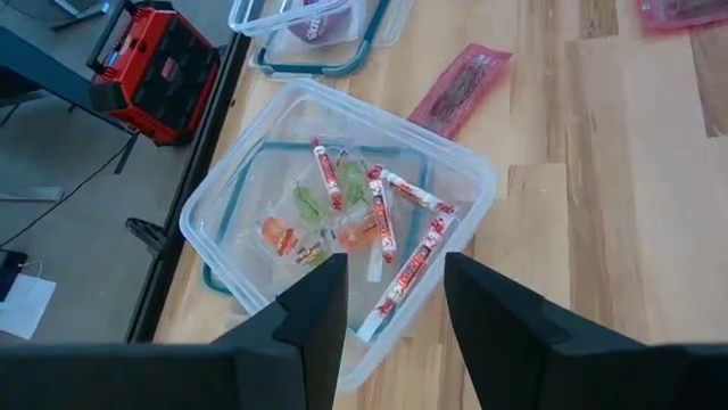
The candy stick located at column 324, row 161 is located 27.6 centimeters from the end effector's fingertips.
The sideways correction needed to align the end effector with the pink packet located at column 466, row 81 is 8.9 centimeters right.
The camera sees the pink packet located at column 466, row 81 at a depth of 36.8 centimeters.
In my own camera frame, to point at the pink packet located at column 466, row 81 I have to go up.
